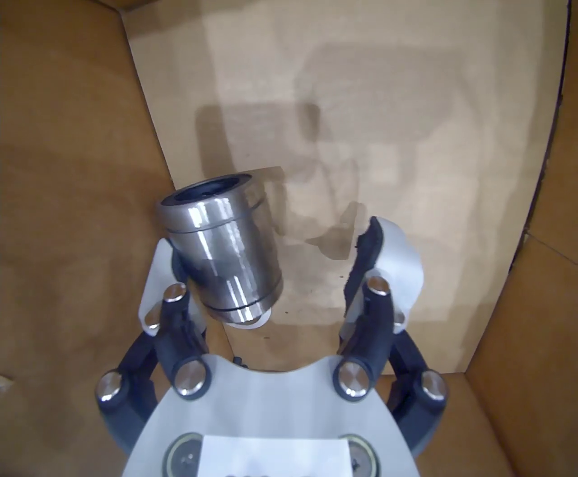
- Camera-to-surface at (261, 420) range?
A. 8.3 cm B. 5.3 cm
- B
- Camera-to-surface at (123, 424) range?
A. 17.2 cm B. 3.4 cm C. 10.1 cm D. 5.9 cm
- D
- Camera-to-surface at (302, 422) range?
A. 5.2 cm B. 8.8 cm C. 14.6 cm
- A
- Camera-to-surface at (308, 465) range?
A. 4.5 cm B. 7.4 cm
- A
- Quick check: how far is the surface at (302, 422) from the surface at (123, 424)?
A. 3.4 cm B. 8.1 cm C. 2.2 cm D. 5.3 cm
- D
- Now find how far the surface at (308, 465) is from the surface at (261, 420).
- 1.4 cm
